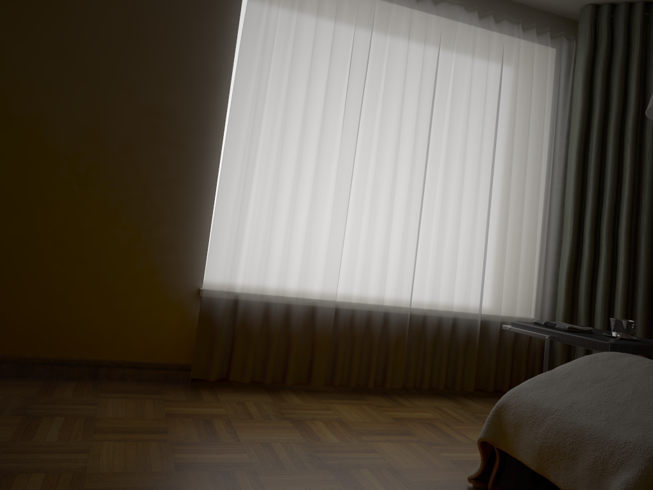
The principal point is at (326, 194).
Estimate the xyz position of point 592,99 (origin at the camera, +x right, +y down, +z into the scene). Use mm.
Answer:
(1679, -601, 3560)

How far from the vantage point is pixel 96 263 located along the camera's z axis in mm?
2735

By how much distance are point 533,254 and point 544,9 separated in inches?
63.4

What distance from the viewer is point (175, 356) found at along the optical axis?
9.28ft

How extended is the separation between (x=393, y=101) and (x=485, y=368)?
1.67 m

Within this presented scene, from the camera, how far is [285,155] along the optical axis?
9.83ft

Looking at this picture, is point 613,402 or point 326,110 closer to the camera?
point 613,402

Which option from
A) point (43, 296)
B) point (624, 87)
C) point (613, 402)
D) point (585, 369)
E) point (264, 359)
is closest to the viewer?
point (613, 402)

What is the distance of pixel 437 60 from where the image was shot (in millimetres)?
3314

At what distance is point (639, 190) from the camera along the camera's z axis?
3.34 meters

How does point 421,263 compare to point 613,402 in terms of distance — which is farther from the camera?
point 421,263

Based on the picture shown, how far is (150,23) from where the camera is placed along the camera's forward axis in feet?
9.43

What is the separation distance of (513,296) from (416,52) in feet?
5.13

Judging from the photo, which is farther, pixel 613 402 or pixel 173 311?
pixel 173 311

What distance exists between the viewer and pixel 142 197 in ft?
9.25

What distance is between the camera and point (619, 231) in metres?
3.33

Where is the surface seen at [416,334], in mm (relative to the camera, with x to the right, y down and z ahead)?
(510, 793, 3185)

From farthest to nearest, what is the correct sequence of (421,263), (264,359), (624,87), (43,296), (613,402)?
(624,87) > (421,263) > (264,359) > (43,296) > (613,402)

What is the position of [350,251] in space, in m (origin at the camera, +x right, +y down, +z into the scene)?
(0.13, 0.31, 3.08)

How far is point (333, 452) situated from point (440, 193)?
1663 mm

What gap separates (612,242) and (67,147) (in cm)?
305

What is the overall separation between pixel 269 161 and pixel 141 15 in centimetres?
98

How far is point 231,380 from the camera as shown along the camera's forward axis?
283 centimetres
